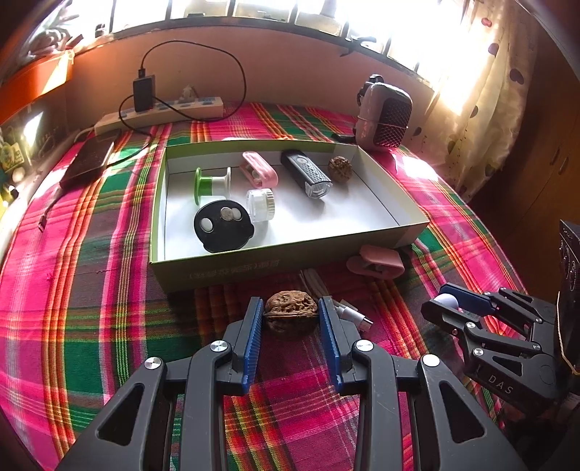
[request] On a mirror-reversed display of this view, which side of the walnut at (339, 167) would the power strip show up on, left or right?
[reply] right
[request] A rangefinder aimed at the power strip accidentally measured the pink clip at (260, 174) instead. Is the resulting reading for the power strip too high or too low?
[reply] too low
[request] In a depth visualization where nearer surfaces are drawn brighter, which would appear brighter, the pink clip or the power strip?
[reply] the pink clip
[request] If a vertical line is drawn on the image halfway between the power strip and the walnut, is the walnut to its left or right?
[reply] right
